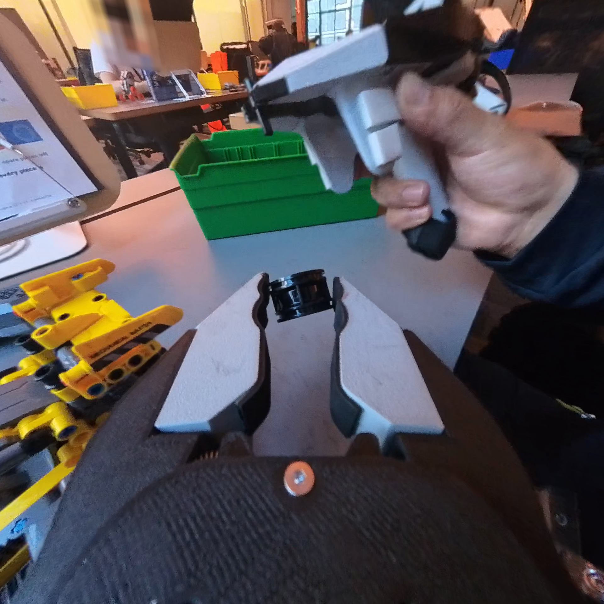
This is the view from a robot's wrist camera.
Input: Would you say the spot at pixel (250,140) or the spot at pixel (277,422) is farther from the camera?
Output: The spot at pixel (250,140)
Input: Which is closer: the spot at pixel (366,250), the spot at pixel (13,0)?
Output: The spot at pixel (366,250)
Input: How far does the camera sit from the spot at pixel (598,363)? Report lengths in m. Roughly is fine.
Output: 0.48 m
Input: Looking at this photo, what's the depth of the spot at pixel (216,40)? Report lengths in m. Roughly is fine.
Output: 4.65 m
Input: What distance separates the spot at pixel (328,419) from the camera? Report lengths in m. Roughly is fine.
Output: 0.18 m
